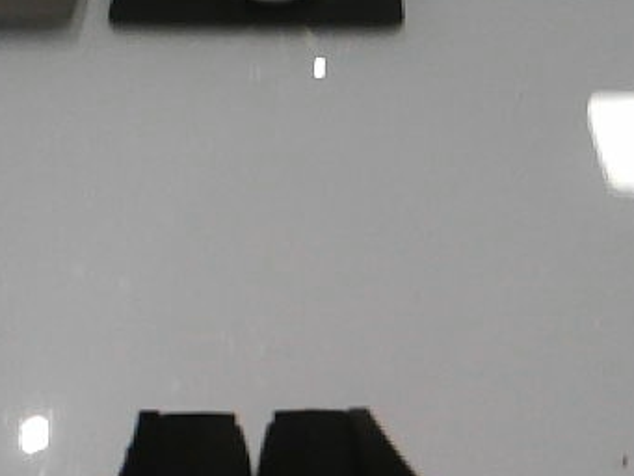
foreground pick, point <225, 112> vs point <54, 417>: Point <54, 417>.
distance from camera to point <317, 266>: 0.501 m.
point <582, 15> distance from viewpoint: 0.673 m.
depth of point <274, 26>: 0.649 m.
